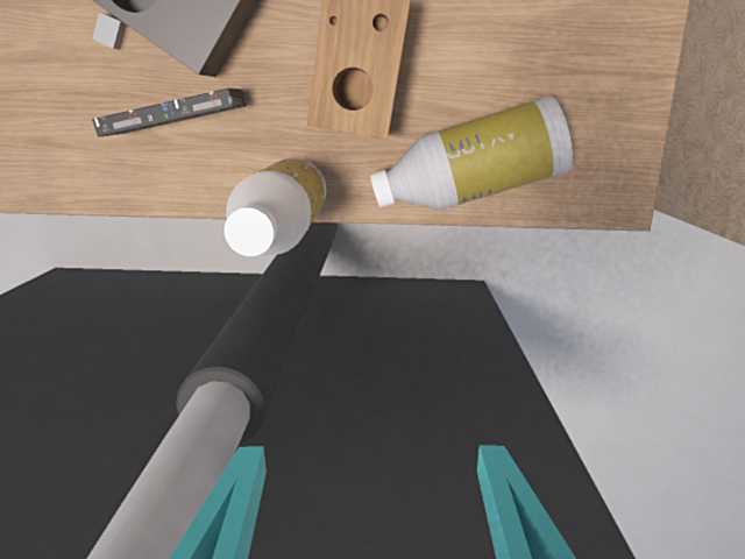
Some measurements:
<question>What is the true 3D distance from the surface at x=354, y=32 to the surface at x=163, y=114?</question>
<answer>about 16.9 cm</answer>
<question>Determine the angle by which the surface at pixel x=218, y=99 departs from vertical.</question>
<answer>about 90°</answer>
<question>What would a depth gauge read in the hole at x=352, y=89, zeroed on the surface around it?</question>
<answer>about 4.5 cm</answer>
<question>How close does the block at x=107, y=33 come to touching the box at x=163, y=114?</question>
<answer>about 5.3 cm</answer>
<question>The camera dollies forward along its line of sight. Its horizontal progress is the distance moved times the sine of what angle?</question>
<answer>about 17°</answer>
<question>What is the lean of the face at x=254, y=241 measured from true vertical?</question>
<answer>about 90°</answer>
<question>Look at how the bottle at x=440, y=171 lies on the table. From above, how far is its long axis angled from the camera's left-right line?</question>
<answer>about 17°</answer>
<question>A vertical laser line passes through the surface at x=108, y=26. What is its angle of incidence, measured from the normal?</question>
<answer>about 0°</answer>
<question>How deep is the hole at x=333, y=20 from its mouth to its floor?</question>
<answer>about 1.0 cm</answer>
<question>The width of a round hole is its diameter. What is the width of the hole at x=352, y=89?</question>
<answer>about 3.2 cm</answer>
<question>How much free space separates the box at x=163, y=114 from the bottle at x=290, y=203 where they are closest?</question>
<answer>about 5.4 cm</answer>
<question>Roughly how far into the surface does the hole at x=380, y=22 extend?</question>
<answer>about 1.9 cm</answer>
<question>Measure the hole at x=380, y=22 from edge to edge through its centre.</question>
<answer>about 1.2 cm</answer>
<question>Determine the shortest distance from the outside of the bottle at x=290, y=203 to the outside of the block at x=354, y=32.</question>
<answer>about 3.4 cm</answer>
